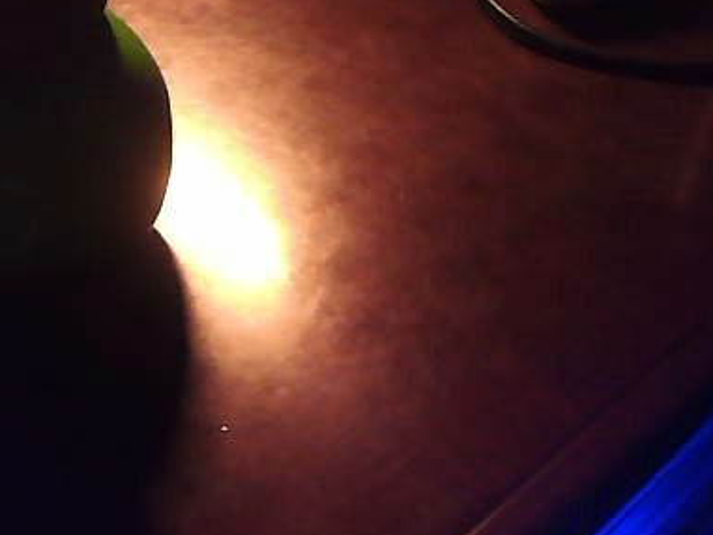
Report the depth value at the tabletop seen at (455, 328). 23.6 centimetres.
From where this photo was taken, how far away is pixel (221, 406)? 21.3 centimetres.
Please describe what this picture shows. The picture shows a dimly lit surface with a bright patch of light beside a dark silhouette on the left, part of a dark object at the top right, and a vivid strip along the lower right corner.
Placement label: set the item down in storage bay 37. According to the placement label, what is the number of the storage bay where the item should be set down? The item should be set down in storage bay 37.
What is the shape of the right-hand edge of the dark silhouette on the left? The edge is curved, with two rounded bulges meeting at a notch.
How far back from the lens is the point seen at (12, 143)? 19.5 centimetres.
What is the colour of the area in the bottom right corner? Bright blue
Is pixel (322, 23) at a shallower depth than pixel (57, 264)? No.
